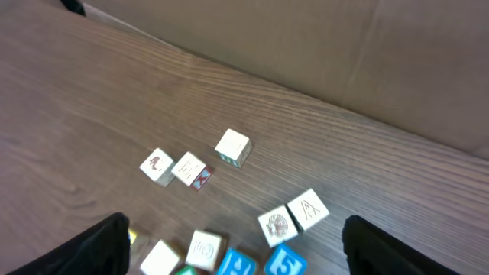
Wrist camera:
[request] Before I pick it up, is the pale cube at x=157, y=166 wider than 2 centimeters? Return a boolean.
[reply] True
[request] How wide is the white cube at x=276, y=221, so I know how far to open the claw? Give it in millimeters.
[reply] 30 millimeters.
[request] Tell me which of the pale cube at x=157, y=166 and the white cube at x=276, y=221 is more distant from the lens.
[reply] The pale cube.
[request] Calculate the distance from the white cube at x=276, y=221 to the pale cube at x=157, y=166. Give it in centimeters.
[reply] 15.0 centimeters.
